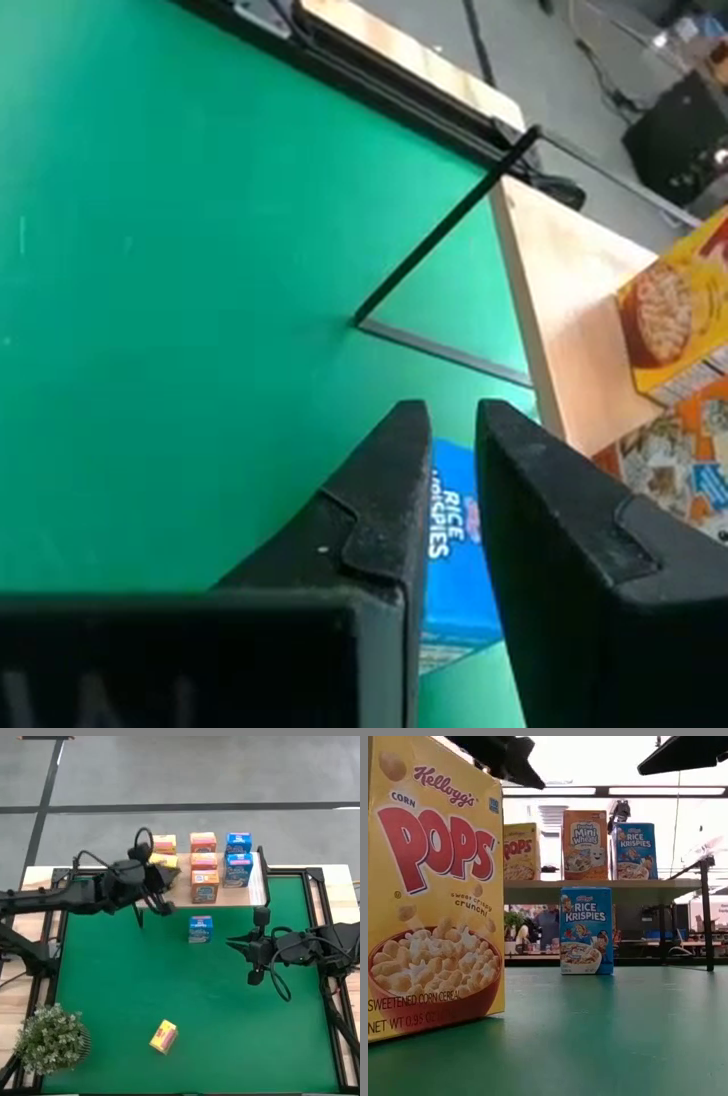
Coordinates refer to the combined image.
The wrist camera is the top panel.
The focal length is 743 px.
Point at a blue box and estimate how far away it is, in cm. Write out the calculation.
Location: (456, 569)
Opposite edges: (461, 444), (461, 655)
Size in pixels = 655 − 444 = 211 px
True size ≈ 7.6 cm
Distance from the camera = focal length × true size / size in pixels = 743 × 7.6 / 211 = 26.8 cm
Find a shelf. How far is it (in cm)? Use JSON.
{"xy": [569, 364], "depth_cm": 33.1}
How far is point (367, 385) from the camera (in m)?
0.463
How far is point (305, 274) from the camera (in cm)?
48.9
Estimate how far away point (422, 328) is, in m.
0.529
